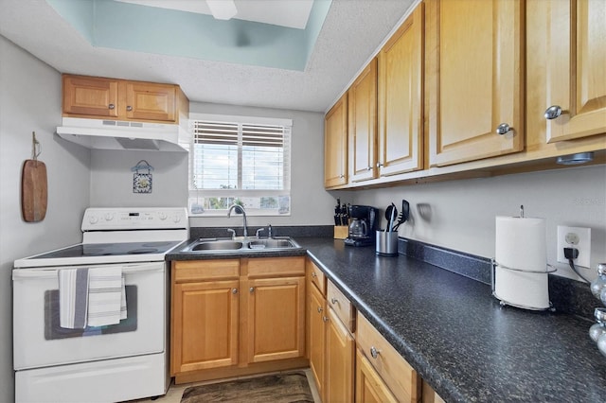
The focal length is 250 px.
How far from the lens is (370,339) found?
2.92ft

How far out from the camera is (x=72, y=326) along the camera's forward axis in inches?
57.2

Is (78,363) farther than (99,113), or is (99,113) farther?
(99,113)

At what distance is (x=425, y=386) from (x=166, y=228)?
2145 mm

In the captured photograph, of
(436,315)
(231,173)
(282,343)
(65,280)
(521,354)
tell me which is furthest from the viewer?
(231,173)

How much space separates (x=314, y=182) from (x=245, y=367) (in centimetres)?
170

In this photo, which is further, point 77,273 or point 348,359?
point 77,273

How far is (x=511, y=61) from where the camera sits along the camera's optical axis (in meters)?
0.71

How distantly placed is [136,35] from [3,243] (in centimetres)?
143

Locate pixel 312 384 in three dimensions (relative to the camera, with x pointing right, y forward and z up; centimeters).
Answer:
(7, 178, -129)

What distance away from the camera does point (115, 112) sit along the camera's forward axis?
1.91m

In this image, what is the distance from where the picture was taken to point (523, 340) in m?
0.66

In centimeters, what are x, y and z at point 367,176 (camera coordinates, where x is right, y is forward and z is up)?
(41, 159, 16)

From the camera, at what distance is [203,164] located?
242cm

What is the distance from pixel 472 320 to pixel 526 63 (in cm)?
74

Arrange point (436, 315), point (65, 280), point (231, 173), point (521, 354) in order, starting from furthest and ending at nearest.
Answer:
point (231, 173) → point (65, 280) → point (436, 315) → point (521, 354)

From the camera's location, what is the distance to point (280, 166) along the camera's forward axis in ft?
8.48

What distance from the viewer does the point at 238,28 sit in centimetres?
170

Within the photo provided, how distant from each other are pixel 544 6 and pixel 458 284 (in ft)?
3.19

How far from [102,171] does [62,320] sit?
1.25 metres

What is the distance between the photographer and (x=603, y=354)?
53 cm

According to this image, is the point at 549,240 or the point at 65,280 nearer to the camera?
the point at 549,240

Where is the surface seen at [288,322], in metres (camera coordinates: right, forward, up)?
(-0.11, 1.85, -0.88)
